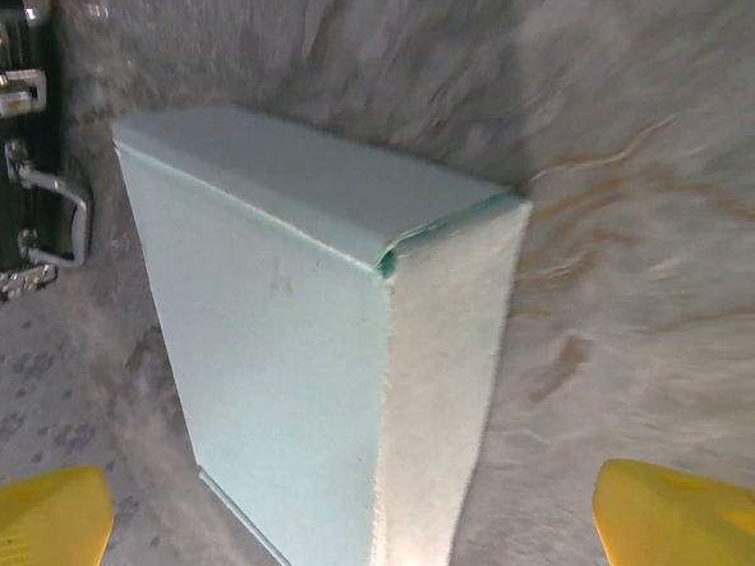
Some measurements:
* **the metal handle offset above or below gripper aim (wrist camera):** Up by 0.8 inches
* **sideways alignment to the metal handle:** Left by 7.2 inches
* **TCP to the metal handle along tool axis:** 8.3 inches
